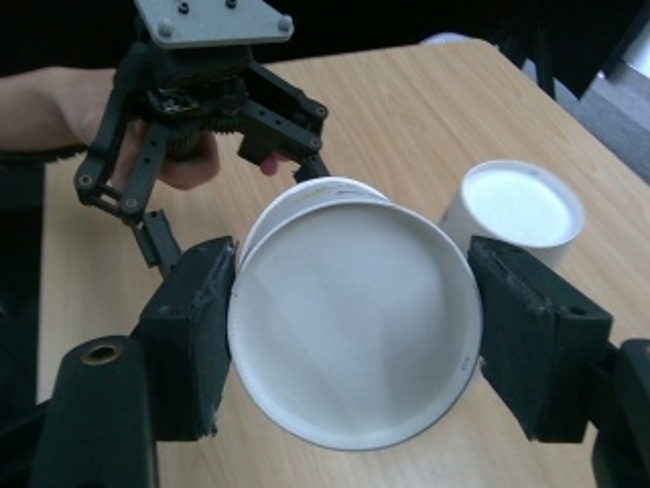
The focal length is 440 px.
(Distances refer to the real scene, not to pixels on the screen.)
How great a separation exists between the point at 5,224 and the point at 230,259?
1.486 ft

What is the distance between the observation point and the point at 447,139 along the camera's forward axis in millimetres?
502

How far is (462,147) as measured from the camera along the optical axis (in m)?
0.495

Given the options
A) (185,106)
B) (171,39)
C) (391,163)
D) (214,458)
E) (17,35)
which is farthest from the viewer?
(17,35)

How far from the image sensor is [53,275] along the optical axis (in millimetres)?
360

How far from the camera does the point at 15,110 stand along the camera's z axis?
0.288 m

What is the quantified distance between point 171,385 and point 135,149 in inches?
7.22

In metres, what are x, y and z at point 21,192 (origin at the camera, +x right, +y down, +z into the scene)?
(-0.303, -0.052, 0.429)

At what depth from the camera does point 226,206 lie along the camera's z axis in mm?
421

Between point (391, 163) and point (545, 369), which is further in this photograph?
point (391, 163)

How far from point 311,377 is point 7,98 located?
12.27 inches

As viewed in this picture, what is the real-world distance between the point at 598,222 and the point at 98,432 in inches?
19.15

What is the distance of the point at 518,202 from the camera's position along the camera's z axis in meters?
0.203

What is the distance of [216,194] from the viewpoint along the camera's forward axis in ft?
1.412

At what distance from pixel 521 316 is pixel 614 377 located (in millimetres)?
17

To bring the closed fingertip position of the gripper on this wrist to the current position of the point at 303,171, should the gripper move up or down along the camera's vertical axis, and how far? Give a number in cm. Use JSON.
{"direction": "up", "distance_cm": 4.7}

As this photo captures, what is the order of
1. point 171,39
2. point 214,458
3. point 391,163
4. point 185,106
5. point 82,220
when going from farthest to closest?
1. point 391,163
2. point 82,220
3. point 214,458
4. point 185,106
5. point 171,39

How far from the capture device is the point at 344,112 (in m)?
0.520

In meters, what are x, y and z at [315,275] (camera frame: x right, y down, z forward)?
(-0.002, 0.006, 0.087)

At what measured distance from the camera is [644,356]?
6.6cm

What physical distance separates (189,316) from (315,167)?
0.616ft

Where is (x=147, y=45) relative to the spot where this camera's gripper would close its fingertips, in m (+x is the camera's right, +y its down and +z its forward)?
(-0.087, -0.098, 0.087)

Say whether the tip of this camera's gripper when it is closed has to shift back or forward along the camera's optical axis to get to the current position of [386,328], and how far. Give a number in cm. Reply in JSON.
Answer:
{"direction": "back", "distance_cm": 2.3}

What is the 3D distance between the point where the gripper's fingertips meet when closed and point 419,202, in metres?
0.341

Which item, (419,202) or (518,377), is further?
(419,202)

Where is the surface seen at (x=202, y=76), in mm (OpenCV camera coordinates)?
(-59, -80, 208)
